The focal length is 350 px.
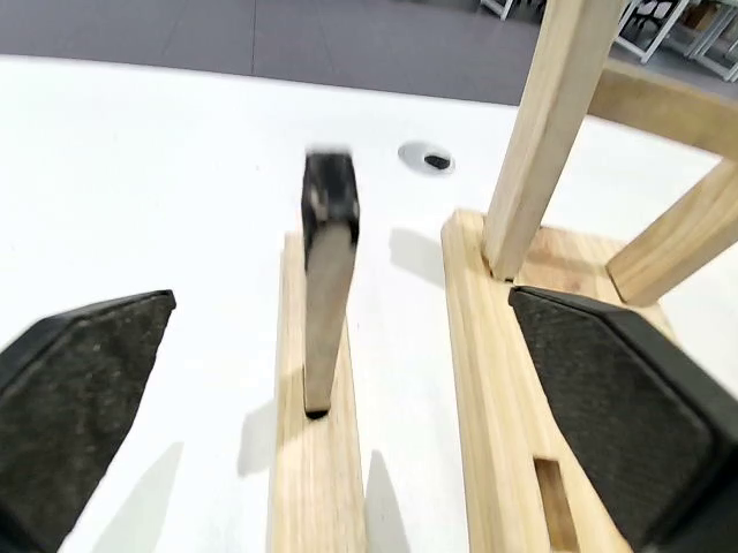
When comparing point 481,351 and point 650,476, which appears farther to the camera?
point 481,351

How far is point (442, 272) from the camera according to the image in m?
0.263

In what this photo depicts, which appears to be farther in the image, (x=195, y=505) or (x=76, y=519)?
(x=195, y=505)

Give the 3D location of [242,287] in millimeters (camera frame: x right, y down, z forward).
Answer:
(-79, -2, 223)

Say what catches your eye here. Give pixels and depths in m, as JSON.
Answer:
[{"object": "short black-tipped crossbar", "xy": [329, 287], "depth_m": 0.080}]

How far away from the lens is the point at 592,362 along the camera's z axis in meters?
0.067

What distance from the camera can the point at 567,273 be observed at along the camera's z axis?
0.245 m

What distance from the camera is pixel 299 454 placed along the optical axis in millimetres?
155

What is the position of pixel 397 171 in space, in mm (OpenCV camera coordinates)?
(30, -114, 332)

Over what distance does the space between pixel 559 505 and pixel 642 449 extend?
0.125 m

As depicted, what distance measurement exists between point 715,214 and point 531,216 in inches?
4.00

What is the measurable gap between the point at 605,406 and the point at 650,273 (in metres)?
0.219

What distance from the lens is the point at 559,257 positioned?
254mm

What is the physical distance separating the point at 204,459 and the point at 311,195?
147 mm

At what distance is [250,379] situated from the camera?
0.188 meters

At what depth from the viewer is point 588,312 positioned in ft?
0.223

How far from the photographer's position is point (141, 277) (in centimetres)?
21.7
